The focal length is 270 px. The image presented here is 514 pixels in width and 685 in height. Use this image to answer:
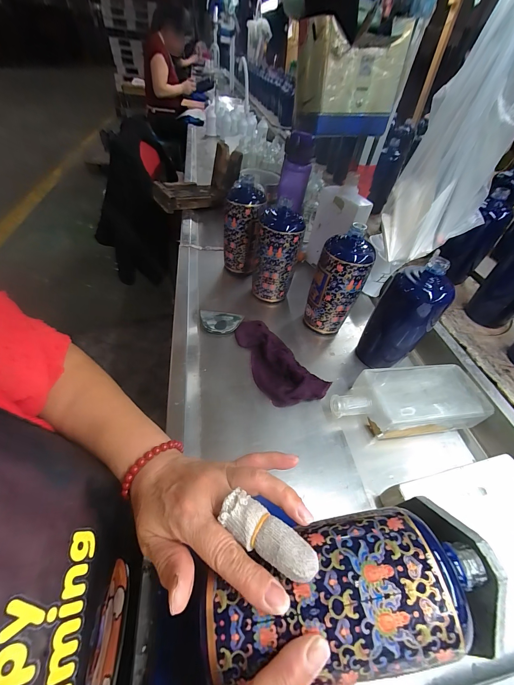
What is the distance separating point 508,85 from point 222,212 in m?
0.65

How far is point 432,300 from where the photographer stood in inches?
14.77

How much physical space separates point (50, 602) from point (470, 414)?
47.6 centimetres

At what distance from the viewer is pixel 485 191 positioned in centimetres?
43.0

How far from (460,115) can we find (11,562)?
22.99 inches

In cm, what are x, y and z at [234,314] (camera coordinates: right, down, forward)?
(-4.2, -5.3, 51.1)

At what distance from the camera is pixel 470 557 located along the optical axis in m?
0.20

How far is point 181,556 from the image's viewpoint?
18.1 centimetres

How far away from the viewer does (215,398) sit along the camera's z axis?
0.39 m

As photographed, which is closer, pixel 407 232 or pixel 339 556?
pixel 339 556

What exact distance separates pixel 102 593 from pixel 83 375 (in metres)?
0.20

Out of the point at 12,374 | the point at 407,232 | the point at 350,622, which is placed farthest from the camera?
the point at 407,232

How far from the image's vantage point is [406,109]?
1.03 m

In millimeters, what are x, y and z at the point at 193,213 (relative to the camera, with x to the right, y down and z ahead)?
(-184, -371, 790)

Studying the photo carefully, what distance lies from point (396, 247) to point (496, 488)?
335mm

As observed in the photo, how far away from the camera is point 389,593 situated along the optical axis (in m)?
0.16

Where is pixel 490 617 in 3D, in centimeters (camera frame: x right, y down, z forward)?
(16.2, 19.0, 18.9)

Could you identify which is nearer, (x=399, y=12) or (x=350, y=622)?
(x=350, y=622)

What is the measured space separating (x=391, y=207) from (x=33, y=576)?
53.0 cm

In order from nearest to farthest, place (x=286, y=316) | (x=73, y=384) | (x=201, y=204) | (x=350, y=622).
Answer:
1. (x=350, y=622)
2. (x=73, y=384)
3. (x=286, y=316)
4. (x=201, y=204)

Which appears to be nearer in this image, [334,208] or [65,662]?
[65,662]

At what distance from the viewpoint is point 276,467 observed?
0.773ft

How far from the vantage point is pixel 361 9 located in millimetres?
418
